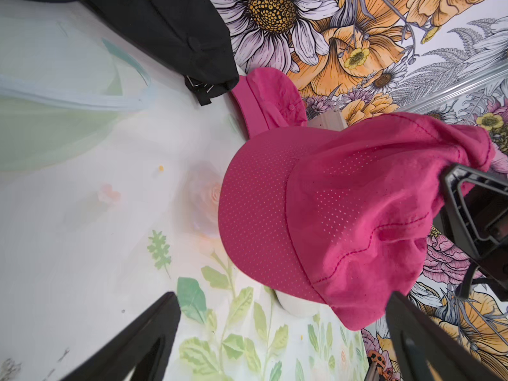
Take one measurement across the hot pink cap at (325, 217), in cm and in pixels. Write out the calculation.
Real size ≈ 16.2 cm
Edge pixels: (279, 290), (392, 113)
Size in the image = √((392 - 279)² + (290 - 113)²) = 210 px
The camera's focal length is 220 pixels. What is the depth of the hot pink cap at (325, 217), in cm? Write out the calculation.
Depth = focal length · real size / size in the image = 220 · 16.2 / 210 = 17.0 cm
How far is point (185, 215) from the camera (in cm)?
25.0
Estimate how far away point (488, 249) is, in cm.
18.3
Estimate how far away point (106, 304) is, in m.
0.165
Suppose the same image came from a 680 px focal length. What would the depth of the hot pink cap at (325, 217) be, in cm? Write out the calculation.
Depth = focal length · real size / size in the image = 680 · 16.2 / 210 = 52.5 cm
